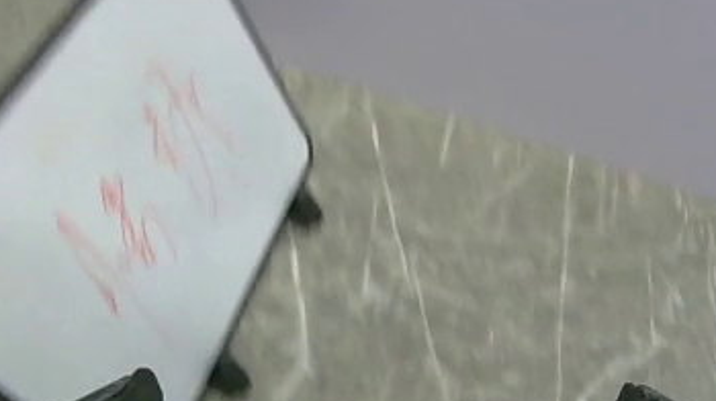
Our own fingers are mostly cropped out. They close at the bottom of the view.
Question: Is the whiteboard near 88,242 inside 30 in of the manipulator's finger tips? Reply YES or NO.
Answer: YES.

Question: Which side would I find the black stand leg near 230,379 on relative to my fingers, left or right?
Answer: left

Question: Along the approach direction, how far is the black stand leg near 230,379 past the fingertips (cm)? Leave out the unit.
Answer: 20.8

